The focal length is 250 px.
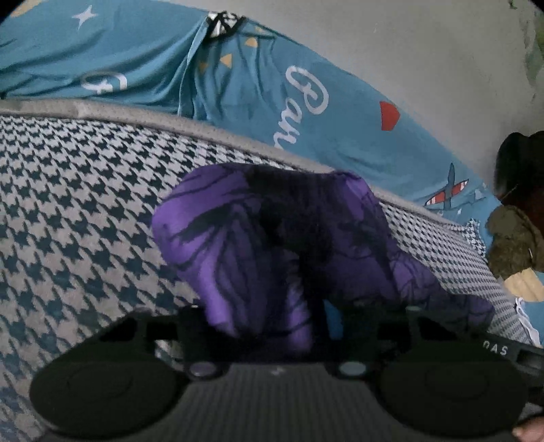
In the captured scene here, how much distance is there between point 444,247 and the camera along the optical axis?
44.6cm

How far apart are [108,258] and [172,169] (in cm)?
11.8

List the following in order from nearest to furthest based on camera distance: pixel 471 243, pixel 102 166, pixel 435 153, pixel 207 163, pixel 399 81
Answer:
1. pixel 102 166
2. pixel 207 163
3. pixel 399 81
4. pixel 435 153
5. pixel 471 243

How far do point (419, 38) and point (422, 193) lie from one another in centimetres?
36.4

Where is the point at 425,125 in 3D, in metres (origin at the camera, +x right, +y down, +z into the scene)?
(0.370, -0.268, 0.518)

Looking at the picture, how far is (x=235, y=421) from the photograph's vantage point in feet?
0.138

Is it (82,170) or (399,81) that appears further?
(399,81)

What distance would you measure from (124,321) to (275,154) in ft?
1.005

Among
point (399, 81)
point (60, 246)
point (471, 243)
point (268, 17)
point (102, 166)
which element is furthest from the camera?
point (471, 243)

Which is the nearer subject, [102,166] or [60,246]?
[60,246]

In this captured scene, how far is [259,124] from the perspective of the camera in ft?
1.111

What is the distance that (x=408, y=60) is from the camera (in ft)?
1.299

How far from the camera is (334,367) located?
6.0cm

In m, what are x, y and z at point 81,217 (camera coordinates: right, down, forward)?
(-0.147, -0.012, 0.148)

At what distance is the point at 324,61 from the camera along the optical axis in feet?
1.080

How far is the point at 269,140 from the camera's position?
13.92 inches

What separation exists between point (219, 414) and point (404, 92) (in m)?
0.612

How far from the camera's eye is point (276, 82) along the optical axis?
0.312 metres

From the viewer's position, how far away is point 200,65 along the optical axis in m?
0.264

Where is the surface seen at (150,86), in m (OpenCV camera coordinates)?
(-0.164, -0.188, 0.258)

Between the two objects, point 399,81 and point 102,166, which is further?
point 399,81

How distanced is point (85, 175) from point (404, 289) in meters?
0.283

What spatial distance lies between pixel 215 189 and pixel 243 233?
0.032m
